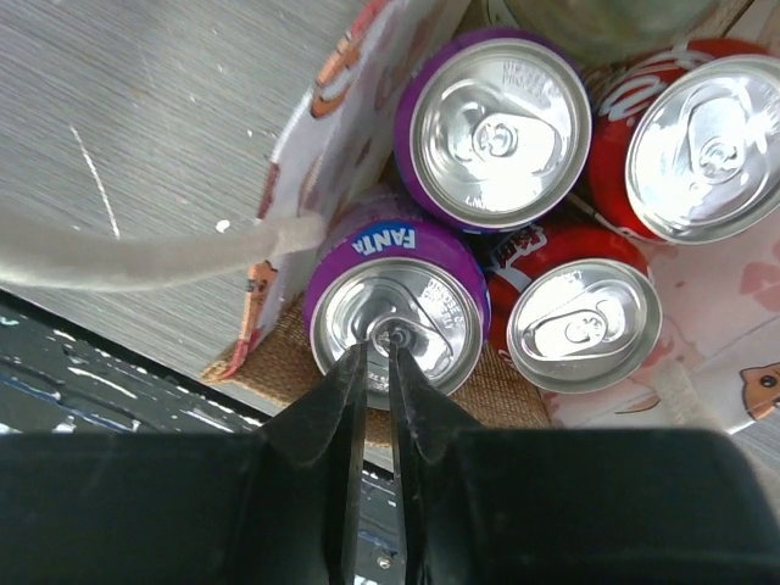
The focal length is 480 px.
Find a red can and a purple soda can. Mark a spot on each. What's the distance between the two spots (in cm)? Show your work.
Red can: pixel (580, 256), depth ≈ 15.9 cm
Purple soda can: pixel (494, 127), depth ≈ 14.4 cm
Offset in the image plane ≈ 5.0 cm
Depth offset = 15.9 − 14.4 = 1.5 cm
Total distance = √(offset in the image plane² + depth offset²) = √(5.0² + 1.5²) = 5.2 cm
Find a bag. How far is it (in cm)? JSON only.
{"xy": [334, 146], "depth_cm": 14.3}
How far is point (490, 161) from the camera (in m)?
0.15
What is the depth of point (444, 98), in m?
0.14
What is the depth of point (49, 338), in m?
0.33
